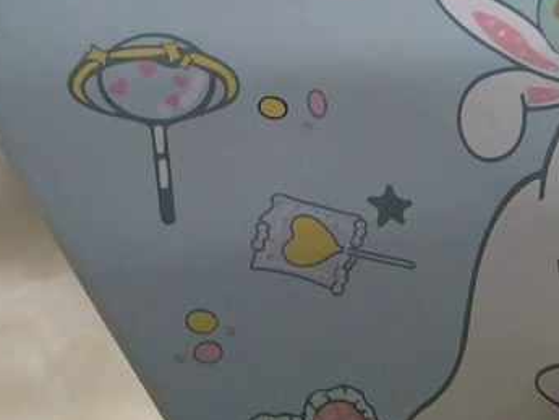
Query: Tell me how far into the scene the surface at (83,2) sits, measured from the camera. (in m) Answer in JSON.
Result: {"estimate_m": 0.085}
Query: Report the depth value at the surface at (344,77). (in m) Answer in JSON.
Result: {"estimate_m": 0.091}
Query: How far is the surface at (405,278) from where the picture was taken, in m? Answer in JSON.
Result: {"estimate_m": 0.093}
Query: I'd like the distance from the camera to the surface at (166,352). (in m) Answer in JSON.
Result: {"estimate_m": 0.090}
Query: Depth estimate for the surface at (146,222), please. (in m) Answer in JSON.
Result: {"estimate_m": 0.088}
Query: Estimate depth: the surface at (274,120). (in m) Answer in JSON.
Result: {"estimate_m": 0.090}
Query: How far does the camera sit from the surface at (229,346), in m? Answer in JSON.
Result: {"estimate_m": 0.091}
